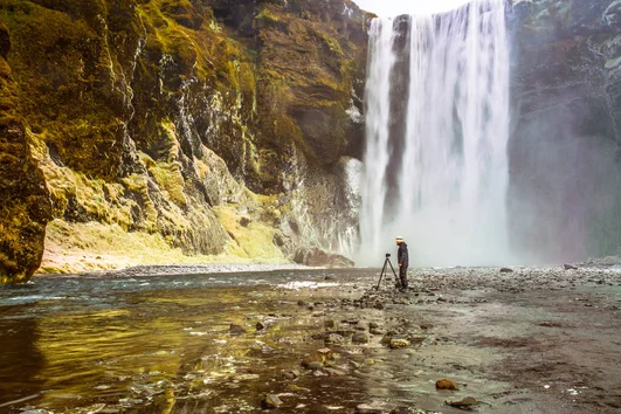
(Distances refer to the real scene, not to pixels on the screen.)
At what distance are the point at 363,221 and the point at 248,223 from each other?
19894 mm

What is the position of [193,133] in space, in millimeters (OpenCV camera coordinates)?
(-13259, -8283, 49673)

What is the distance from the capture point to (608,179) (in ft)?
190

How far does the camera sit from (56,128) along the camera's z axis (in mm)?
33794

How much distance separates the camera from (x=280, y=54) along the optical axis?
2474 inches

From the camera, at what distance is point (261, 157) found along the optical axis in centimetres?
5871

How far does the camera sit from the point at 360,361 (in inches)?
233

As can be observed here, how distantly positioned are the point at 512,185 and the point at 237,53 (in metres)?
42.4

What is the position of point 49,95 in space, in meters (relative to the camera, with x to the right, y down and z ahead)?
(-20.51, -8.78, 34.12)

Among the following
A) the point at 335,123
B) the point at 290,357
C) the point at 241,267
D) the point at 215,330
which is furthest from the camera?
the point at 335,123

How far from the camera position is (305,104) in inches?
2428

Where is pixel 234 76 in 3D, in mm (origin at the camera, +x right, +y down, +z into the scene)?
(-10041, -17191, 57923)

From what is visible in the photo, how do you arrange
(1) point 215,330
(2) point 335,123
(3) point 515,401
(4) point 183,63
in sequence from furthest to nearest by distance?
(2) point 335,123, (4) point 183,63, (1) point 215,330, (3) point 515,401

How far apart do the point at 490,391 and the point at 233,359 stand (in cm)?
320

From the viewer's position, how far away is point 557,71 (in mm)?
57932

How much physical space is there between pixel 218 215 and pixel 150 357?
44.0 meters

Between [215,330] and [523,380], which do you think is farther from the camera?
[215,330]

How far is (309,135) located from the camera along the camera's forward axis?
63192 mm

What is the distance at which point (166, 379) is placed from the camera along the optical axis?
492 centimetres

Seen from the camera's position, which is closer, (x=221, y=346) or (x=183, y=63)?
(x=221, y=346)

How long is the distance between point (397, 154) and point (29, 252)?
53930mm

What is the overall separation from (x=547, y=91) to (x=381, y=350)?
6293 centimetres

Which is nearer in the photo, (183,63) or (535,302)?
(535,302)
